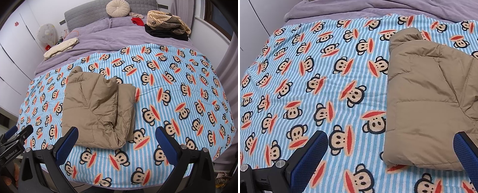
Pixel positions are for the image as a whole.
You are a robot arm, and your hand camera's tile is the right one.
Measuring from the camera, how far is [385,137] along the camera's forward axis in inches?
12.11

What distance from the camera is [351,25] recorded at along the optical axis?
0.63 meters

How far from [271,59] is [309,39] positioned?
21.8 centimetres

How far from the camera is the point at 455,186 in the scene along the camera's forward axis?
9.93 inches

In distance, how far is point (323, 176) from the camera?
328 millimetres

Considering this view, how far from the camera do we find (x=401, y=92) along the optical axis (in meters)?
0.31

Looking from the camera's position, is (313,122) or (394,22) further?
(394,22)

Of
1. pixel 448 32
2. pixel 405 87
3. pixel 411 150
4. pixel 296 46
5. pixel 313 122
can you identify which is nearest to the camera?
pixel 411 150

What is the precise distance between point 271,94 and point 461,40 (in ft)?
2.58

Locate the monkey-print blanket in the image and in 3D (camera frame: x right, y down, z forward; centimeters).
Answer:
[329,78], at (-9.9, -6.0, 50.3)

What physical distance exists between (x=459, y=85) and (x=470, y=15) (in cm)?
56.2

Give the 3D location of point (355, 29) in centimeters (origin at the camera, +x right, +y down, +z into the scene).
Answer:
(-2.2, -28.5, 60.5)

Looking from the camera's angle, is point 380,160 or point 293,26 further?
point 293,26

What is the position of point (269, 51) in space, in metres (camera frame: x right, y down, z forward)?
(-0.481, -0.222, 0.665)

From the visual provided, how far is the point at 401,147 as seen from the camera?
0.26 meters

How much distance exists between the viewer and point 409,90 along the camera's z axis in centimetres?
29.9

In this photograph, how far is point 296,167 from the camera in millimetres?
76

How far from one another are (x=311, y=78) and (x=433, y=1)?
728mm
